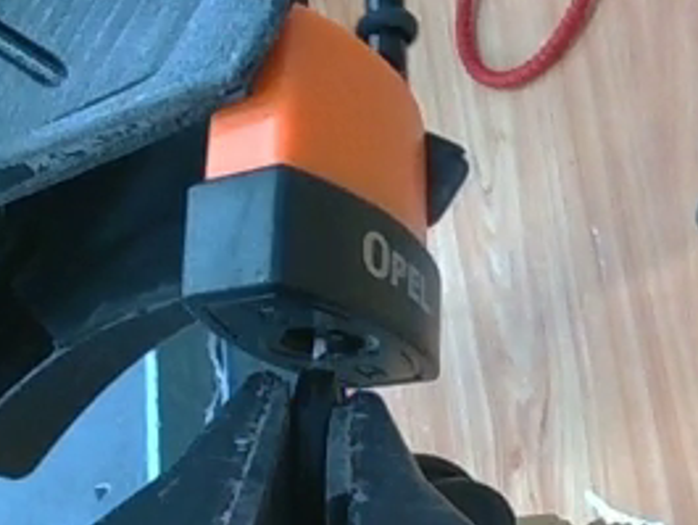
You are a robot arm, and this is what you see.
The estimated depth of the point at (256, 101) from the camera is 5.6 in.
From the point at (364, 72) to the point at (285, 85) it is 0.5 in.
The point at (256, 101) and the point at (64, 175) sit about 1.3 in from each other.
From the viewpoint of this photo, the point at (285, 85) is 5.5 in away.
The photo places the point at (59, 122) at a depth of 6.1 in.
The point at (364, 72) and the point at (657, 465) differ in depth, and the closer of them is the point at (364, 72).
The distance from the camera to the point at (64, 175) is 6.2 in.
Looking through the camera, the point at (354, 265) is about 5.5 in away.
